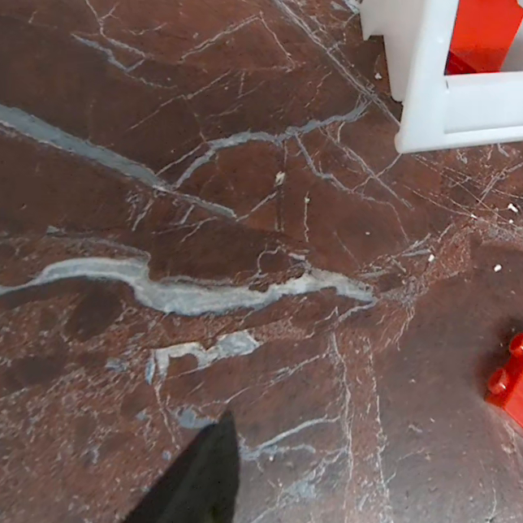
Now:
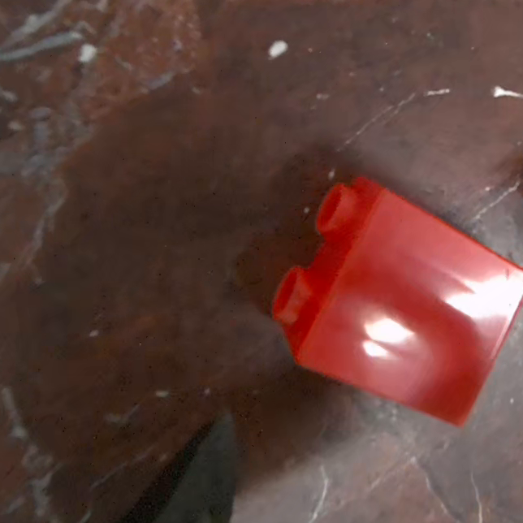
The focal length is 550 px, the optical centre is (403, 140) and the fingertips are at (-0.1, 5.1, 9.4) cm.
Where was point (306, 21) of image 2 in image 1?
[509, 258]
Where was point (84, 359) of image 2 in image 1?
[407, 392]
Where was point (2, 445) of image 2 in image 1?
[371, 424]
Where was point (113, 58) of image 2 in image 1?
[439, 261]
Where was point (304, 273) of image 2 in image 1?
[506, 371]
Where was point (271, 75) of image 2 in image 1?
[493, 279]
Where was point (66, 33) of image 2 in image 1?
[426, 249]
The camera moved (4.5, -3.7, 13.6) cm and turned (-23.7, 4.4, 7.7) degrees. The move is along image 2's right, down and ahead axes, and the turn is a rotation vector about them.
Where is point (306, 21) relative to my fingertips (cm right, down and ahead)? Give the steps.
In image 1: (509, 258)
Lens distortion: small
With the camera's turn undone = (509, 258) rotated by (23.7, -4.4, -7.7) degrees = (465, 15)
Disparity in x = 465 − 306 = 159 px
Pixels from centre = 465 − 403 = 62 px
Depth = (focal length × move right − pixels from centre × move ahead) / disparity = (550 × 4.5 − 62 × 13.6) / 159 = (2475 − 843.2) / 159 = 1631.8 / 159 = 10.3 cm
Right of the camera = (x − centre x) × depth / focal length = (306 − 403) × 10.3 / 550 = -1.8 cm
Down from the camera = (y − centre y) × depth / focal length = (21 − 140) × 10.3 / 550 = -2.2 cm
From the fingertips = (right, down, depth) − fingertips = (-1.8, -2.2, 10.3) − (-0.1, 5.1, 9.4) = (-1.7, -7.3, 0.9) cm
Between the fingers? no
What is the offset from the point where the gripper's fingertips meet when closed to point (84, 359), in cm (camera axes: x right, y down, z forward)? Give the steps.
In image 1: (407, 392)
Lens distortion: small
With the camera's turn undone = (407, 392) rotated by (23.7, -4.4, -7.7) degrees = (382, 150)
Disparity in x = 382 − 84 = 298 px
Pixels from centre = 382 − 403 = -21 px
Depth = (focal length × move right − pixels from centre × move ahead) / disparity = (550 × 4.5 − (-21) × 13.6) / 298 = (2475 − (-285.6)) / 298 = 2760.6 / 298 = 9.3 cm
Right of the camera ≈ -5.4 cm
Down from the camera ≈ 3.5 cm
From the fingertips = (right, down, depth) − fingertips = (-5.4, 3.5, 9.3) − (-0.1, 5.1, 9.4) = (-5.3, -1.6, -0.1) cm
Between the fingers? no
